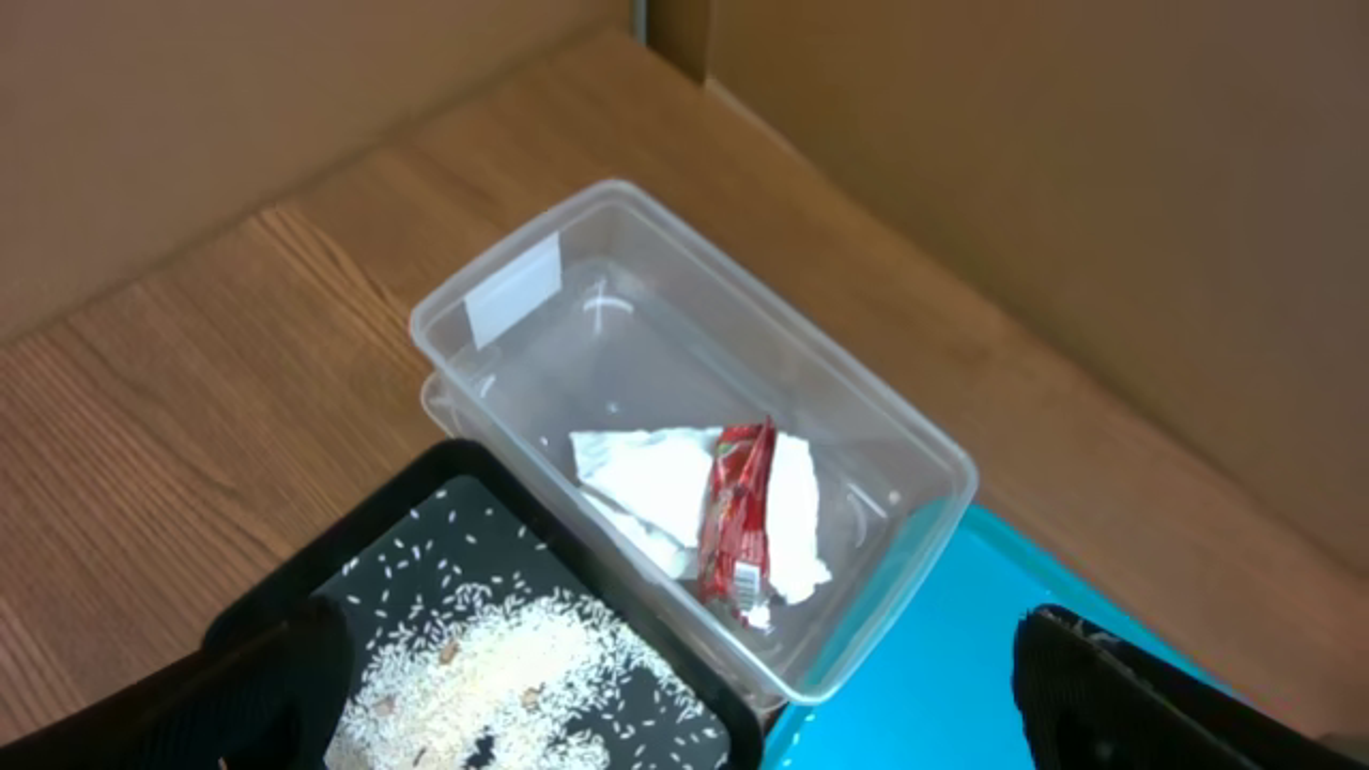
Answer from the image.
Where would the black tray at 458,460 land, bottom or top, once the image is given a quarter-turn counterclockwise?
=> bottom
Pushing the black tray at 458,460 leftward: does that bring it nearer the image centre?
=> no
